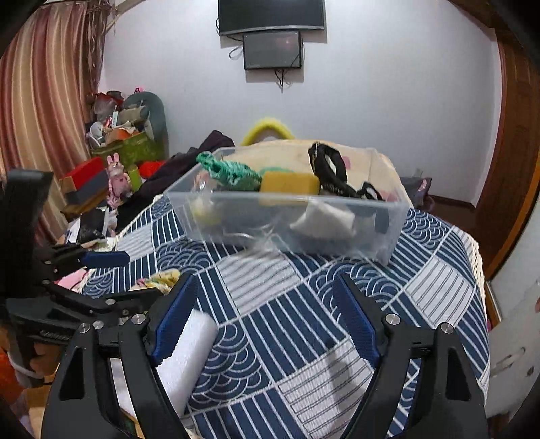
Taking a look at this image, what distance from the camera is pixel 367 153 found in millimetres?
270

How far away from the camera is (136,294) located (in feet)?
0.423

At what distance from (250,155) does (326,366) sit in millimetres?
302

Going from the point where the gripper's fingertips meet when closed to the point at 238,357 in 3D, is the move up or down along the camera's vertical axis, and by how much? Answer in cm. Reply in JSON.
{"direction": "down", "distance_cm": 7.4}

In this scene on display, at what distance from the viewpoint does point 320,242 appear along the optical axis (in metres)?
0.200

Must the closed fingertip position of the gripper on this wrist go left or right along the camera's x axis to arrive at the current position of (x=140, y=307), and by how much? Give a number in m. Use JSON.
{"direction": "left", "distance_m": 0.092}

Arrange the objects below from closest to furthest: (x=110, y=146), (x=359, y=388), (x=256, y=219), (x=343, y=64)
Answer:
(x=359, y=388) → (x=256, y=219) → (x=343, y=64) → (x=110, y=146)

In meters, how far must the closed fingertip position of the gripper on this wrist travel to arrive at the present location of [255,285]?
0.077

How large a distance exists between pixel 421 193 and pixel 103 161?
2108 millimetres

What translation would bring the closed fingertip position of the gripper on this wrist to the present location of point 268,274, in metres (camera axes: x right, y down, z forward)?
(0.004, 0.014, 0.079)

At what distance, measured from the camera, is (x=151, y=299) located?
138mm

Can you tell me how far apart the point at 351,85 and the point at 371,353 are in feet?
5.139

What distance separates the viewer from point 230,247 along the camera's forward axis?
24.5 centimetres

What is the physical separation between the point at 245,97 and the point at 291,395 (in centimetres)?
161.3

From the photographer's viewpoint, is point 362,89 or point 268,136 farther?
point 268,136

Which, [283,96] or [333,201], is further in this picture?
[283,96]

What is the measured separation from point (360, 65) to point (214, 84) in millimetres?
1073

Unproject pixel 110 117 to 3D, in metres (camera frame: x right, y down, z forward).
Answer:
(-1.347, -0.946, 1.282)

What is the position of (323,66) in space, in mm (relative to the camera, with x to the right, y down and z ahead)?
(407, -1078, 1075)

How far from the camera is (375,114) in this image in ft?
3.926

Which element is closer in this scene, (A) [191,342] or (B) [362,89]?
(A) [191,342]

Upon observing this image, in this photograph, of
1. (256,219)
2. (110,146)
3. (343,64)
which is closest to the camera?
(256,219)

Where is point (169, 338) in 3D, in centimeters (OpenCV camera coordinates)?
(-3.9, 4.7, 7.1)

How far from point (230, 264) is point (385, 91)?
157.8 cm

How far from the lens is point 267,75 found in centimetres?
119.4

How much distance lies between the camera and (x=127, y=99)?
132.2cm

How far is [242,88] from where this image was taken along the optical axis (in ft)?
4.216
